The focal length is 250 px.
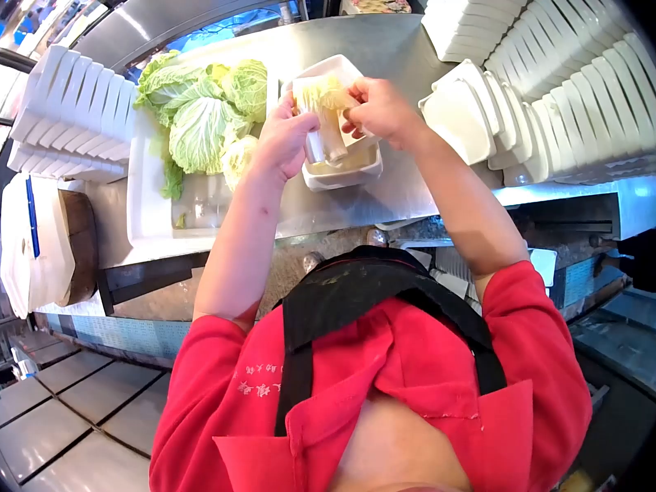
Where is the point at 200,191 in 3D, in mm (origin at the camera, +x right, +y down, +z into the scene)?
(-280, -120, 496)

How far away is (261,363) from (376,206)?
1.215 feet

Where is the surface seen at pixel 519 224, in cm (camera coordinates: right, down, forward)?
(106.3, -11.3, 109.3)

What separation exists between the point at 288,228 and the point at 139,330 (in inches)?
68.51

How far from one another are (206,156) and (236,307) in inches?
11.64

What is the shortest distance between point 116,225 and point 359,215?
655 millimetres

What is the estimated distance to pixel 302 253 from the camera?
1299mm

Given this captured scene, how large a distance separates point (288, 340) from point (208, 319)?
11.3cm

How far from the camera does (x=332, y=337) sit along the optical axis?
21.3cm

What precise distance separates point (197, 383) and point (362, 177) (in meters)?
0.35

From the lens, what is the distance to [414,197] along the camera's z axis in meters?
0.48

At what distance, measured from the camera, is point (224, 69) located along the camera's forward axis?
16.18 inches

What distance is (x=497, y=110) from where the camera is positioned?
13.39 inches

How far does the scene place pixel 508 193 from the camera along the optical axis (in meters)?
0.47

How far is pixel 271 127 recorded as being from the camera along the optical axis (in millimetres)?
257

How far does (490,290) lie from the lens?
249mm

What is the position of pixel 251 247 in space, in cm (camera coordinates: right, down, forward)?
(-8.9, 0.2, 28.6)

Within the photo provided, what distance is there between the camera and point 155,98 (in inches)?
13.86
